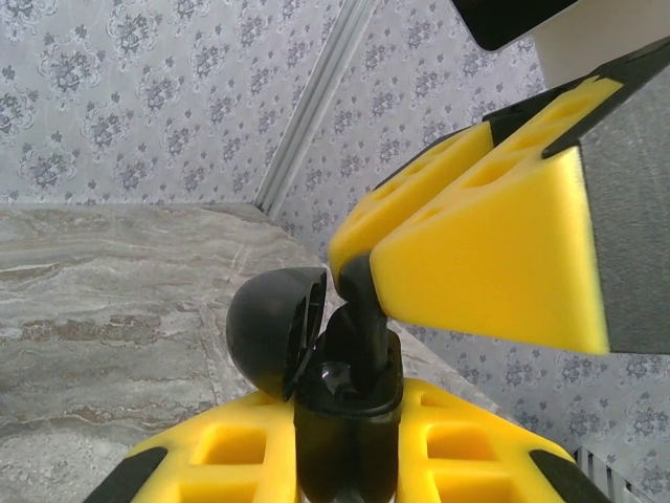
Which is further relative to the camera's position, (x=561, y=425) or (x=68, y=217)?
(x=561, y=425)

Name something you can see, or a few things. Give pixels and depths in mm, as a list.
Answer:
- black stemmed earbud [358,315]: 75 mm
- small black charging case [345,402]: 67 mm

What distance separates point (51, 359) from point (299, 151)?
0.610 meters

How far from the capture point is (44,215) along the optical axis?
1.605ft

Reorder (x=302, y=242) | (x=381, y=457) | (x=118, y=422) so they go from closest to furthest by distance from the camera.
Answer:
(x=381, y=457)
(x=118, y=422)
(x=302, y=242)

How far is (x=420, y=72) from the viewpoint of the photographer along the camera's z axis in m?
0.706

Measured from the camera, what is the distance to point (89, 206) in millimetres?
548

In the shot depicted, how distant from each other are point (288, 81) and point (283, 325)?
2.496 ft

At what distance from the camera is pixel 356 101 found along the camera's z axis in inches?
30.52

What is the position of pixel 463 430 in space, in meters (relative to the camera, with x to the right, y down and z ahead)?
(0.021, 0.028, 0.065)

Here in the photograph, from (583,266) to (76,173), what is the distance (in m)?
0.623

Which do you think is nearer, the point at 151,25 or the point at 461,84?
the point at 151,25

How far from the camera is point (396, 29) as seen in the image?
719 millimetres

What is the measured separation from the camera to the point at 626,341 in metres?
0.061

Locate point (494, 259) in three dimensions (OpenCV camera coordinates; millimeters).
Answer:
(25, 1, 62)

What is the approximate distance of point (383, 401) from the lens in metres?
0.067

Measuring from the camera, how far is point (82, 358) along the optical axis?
0.356 metres

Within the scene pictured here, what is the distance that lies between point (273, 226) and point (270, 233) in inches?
1.22
